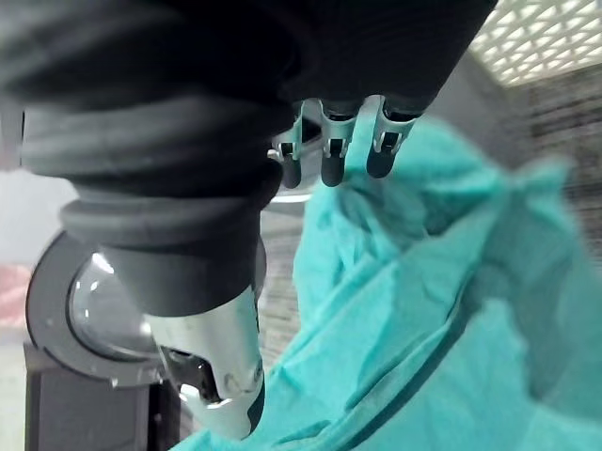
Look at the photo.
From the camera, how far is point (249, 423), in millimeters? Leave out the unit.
81

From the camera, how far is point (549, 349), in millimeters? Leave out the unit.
180

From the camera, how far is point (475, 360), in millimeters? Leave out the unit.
178

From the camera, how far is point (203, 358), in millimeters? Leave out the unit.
63

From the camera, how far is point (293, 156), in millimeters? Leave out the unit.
148

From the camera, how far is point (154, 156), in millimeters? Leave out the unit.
46

